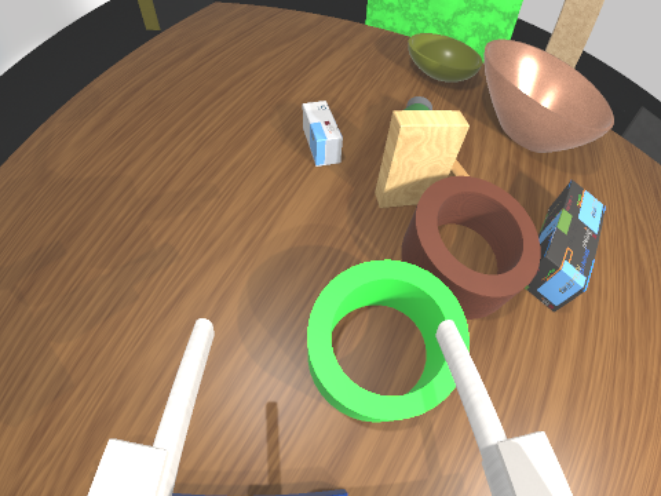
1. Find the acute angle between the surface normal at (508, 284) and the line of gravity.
Around 1 deg
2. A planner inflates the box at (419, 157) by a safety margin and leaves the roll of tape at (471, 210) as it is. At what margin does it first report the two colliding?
Around 0.8 centimetres
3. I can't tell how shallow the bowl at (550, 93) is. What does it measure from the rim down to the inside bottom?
Around 8.5 centimetres
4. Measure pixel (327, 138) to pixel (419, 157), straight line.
Around 9.2 centimetres
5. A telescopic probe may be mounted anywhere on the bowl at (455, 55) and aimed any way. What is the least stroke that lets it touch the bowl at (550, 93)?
Around 2.0 centimetres
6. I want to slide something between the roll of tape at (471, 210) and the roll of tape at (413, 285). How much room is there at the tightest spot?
Around 0.5 centimetres
